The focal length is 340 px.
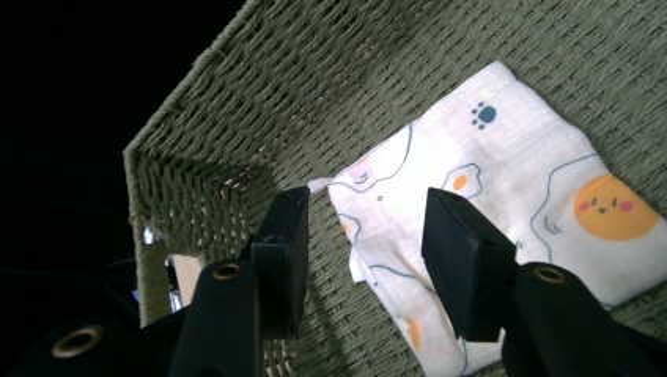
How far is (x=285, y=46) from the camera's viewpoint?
0.250m

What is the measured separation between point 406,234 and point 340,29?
0.522 feet

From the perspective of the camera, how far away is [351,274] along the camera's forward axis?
0.256m

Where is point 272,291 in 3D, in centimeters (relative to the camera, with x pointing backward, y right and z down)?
(-7.3, -1.3, 2.2)

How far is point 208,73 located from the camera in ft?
0.798

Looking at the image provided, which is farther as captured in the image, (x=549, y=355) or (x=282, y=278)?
(x=282, y=278)

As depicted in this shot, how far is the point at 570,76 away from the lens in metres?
0.209

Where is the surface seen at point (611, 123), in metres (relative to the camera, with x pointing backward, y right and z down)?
(-0.190, 0.156, -0.036)

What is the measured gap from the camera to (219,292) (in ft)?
0.204

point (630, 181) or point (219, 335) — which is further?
point (630, 181)

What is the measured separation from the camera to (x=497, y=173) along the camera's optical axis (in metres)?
0.200

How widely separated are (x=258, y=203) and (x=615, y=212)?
0.266m

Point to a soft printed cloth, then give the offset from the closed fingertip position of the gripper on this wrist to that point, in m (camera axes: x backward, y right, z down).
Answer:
[505,179], offset (-0.085, 0.091, -0.011)

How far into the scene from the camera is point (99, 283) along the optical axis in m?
1.160

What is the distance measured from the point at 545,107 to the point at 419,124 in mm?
74

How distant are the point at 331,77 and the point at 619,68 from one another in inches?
7.50

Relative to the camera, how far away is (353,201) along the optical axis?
0.809 feet

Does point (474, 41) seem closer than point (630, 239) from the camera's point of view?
No
